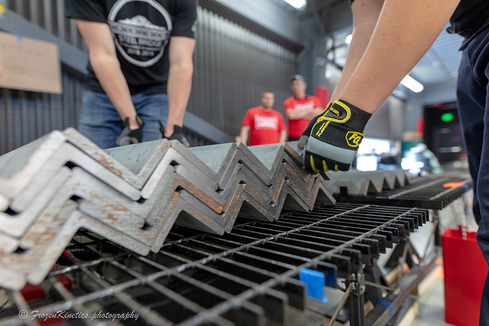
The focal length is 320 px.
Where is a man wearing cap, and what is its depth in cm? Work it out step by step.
Pixel: (300, 107)
Endpoints: (298, 139), (302, 76)
Apparent size = √((302 - 298)² + (139 - 76)²) = 63 px
Physical size ≈ 72.0 cm
Depth = focal length × physical size / apparent size = 320 × 72.0 / 63 = 365.7 cm
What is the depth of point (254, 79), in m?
4.328
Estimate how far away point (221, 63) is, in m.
3.883
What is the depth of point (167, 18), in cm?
147.5
